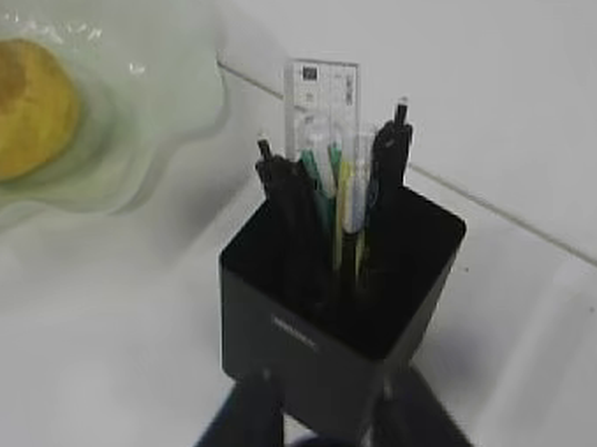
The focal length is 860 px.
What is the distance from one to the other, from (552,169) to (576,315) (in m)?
0.093

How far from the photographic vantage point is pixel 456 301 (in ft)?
1.449

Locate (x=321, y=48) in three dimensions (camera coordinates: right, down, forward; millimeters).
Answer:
(14, -109, 535)

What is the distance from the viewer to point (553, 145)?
0.500 metres

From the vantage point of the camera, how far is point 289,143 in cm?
34.6

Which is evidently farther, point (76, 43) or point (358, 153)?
point (76, 43)

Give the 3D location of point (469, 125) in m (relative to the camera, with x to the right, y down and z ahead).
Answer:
(0.101, -0.058, 0.506)

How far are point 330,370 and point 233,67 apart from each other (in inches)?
9.72

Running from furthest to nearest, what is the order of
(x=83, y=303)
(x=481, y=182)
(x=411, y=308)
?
(x=481, y=182) → (x=83, y=303) → (x=411, y=308)

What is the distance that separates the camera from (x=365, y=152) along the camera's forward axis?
344 mm

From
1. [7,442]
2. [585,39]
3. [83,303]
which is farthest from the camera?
[585,39]

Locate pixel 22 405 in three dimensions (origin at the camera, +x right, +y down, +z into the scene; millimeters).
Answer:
(-126, 83, 404)

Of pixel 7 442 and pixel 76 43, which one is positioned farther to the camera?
pixel 76 43

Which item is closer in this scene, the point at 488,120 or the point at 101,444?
the point at 101,444

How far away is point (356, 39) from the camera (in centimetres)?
54.1

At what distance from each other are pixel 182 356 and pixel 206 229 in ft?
0.240

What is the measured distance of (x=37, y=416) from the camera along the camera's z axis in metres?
0.401

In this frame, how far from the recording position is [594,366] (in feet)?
1.393

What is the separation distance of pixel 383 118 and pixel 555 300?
0.145 meters

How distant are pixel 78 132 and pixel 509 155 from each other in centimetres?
24.5

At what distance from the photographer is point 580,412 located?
1.348 ft

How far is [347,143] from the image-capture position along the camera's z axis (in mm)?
342

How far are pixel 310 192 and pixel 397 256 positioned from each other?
0.047 m
